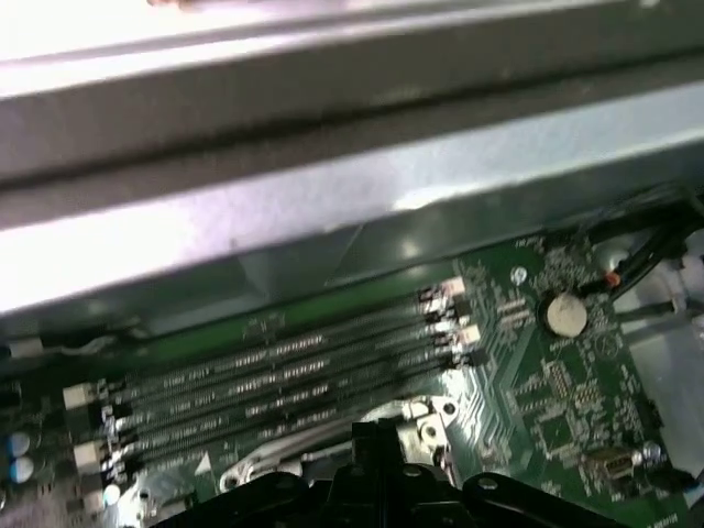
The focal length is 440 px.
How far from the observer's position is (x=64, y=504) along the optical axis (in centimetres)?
16.1

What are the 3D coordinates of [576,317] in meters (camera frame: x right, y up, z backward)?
(0.104, -0.022, -0.200)

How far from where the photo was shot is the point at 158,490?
0.545ft

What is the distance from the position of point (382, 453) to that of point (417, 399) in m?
0.064

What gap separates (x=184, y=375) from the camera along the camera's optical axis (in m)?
0.174

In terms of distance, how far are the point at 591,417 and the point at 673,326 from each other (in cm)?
7.9

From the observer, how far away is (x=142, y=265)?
0.038m

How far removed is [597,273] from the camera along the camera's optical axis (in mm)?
212

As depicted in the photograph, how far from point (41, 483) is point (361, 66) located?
0.634 ft

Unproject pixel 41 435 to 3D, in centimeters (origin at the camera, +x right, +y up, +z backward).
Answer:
(-11.7, -6.3, -16.3)

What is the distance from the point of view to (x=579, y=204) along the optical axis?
172mm

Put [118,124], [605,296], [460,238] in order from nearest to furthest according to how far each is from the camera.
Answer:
[118,124], [460,238], [605,296]

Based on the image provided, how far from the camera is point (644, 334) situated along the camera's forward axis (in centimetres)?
22.7

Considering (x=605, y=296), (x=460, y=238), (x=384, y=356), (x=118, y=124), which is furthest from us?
(x=605, y=296)

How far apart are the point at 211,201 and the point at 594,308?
0.216 m

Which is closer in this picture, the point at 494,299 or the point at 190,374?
the point at 190,374

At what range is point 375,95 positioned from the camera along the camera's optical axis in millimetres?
42

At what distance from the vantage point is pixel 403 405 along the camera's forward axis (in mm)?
184

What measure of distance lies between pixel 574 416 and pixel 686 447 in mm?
73

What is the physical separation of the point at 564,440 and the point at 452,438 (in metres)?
0.053

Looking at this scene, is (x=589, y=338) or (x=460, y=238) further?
(x=589, y=338)

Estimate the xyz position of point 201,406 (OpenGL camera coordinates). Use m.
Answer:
(-0.059, -0.055, -0.173)

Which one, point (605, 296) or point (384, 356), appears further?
point (605, 296)
